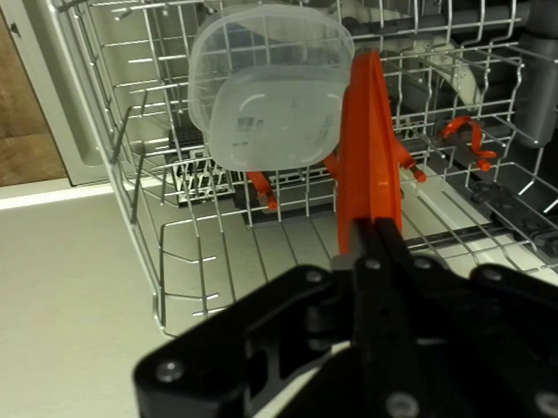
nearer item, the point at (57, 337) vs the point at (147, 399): The point at (147, 399).
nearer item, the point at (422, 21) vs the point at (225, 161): The point at (225, 161).
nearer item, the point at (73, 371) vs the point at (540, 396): The point at (540, 396).
